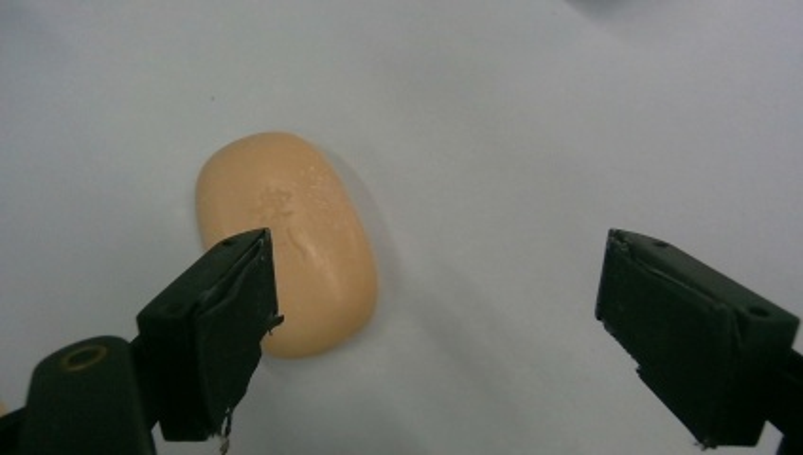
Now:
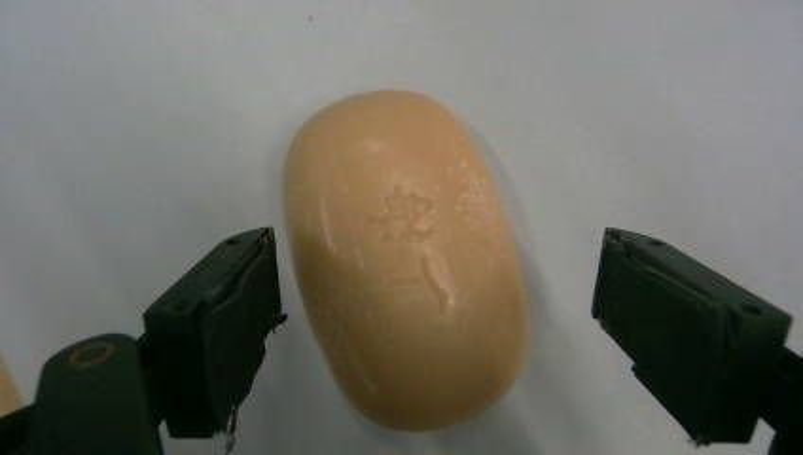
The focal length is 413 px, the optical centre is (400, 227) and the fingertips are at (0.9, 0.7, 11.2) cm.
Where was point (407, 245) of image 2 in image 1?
[276, 222]
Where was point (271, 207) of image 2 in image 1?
[190, 224]
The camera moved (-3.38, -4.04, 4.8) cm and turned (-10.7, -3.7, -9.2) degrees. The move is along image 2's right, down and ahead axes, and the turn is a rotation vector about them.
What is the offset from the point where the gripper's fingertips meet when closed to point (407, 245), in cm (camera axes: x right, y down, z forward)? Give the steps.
Same point in image 1: (276, 222)
Lens distortion: small
With the camera's turn undone = (276, 222) rotated by (10.7, 3.7, 9.2) degrees = (311, 127)
Parallax in y = 127 - 245 = -118 px
Pixels from centre = 127 - 227 = -100 px
Depth = (focal length * move down - pixels from centre * move ahead) / parallax = (413 * (-4.04) - (-100) * 4.8) / (-118) = (-1668.52 - (-480)) / (-118) = -1188.52 / (-118) = 10.1 cm
Right of the camera = (x - centre x) * depth / focal length = (407 - 400) * 10.1 / 413 = 0.2 cm
Down from the camera = (y - centre y) * depth / focal length = (245 - 227) * 10.1 / 413 = 0.4 cm
From the fingertips = (right, down, depth) - fingertips = (0.2, 0.4, 10.1) - (0.9, 0.7, 11.2) = (-0.7, -0.3, -1.1) cm
Between the fingers? yes
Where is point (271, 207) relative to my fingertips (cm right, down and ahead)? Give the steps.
Same point in image 1: (190, 224)
Lens distortion: small
With the camera's turn undone = (190, 224) rotated by (10.7, 3.7, 9.2) degrees = (227, 116)
Parallax in y = 116 - 207 = -91 px
Pixels from centre = 116 - 227 = -111 px
Depth = (focal length * move down - pixels from centre * move ahead) / parallax = (413 * (-4.04) - (-111) * 4.8) / (-91) = (-1668.52 - (-532.8)) / (-91) = -1135.72 / (-91) = 12.5 cm
Right of the camera = (x - centre x) * depth / focal length = (271 - 400) * 12.5 / 413 = -3.9 cm
Down from the camera = (y - centre y) * depth / focal length = (207 - 227) * 12.5 / 413 = -0.6 cm
From the fingertips = (right, down, depth) - fingertips = (-3.9, -0.6, 12.5) - (0.9, 0.7, 11.2) = (-4.8, -1.3, 1.3) cm
Between the fingers? no
